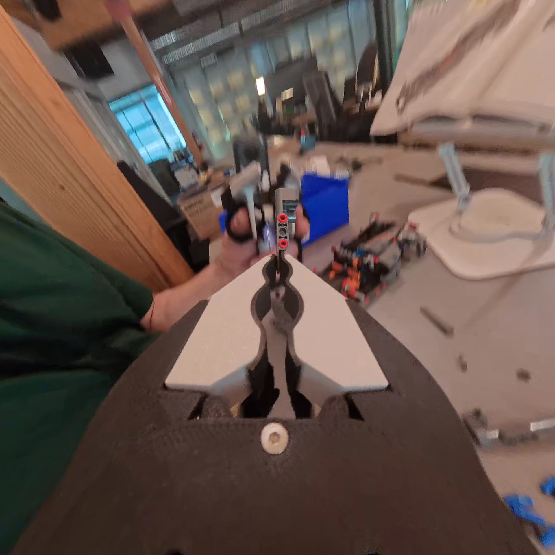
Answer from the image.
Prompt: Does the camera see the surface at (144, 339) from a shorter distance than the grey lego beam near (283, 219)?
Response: no

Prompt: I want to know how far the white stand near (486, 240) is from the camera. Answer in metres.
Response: 0.360 metres

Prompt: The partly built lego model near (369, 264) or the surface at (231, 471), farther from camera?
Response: the partly built lego model near (369, 264)

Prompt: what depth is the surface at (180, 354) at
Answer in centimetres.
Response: 7.2 centimetres

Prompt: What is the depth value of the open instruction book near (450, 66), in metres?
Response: 0.329 metres

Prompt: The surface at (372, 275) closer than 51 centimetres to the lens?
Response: yes

